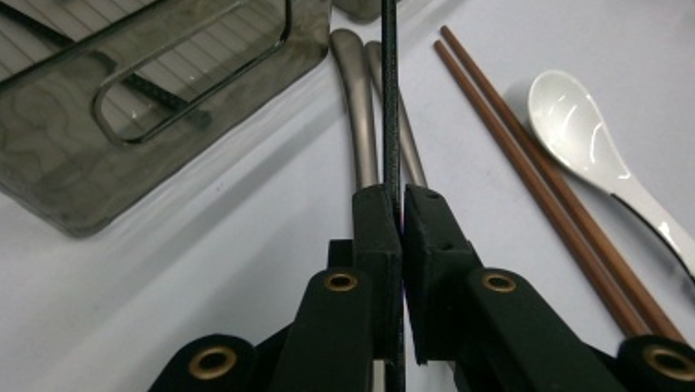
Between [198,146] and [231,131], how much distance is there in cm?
2.0

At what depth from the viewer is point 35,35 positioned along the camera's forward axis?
204 millimetres

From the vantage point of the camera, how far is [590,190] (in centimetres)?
19.7

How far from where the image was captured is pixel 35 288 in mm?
153

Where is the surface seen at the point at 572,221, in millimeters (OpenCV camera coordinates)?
(107, 12, 187)

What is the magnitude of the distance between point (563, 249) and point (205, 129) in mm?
170

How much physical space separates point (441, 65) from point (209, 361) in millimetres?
208

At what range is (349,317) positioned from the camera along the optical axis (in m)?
0.062

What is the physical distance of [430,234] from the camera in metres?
0.082

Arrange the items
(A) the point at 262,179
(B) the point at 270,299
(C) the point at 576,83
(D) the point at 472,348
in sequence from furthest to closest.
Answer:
1. (C) the point at 576,83
2. (A) the point at 262,179
3. (B) the point at 270,299
4. (D) the point at 472,348

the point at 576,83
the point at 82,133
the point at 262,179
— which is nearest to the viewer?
the point at 82,133

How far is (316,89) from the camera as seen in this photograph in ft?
0.684

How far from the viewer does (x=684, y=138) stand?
0.219 m

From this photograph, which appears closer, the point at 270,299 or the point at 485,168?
the point at 270,299

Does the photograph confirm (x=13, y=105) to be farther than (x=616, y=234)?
No

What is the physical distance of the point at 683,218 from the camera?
7.68 inches

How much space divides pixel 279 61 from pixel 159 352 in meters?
0.130

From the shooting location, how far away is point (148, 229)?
0.167 meters

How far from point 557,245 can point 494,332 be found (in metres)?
0.143

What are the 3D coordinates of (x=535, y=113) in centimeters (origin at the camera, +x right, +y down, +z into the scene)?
(9.3, -4.1, 19.3)

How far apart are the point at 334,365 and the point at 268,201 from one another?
0.429 feet

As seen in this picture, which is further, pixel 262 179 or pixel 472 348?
pixel 262 179

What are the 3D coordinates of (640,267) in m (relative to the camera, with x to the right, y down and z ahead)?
(0.136, 0.033, 0.181)
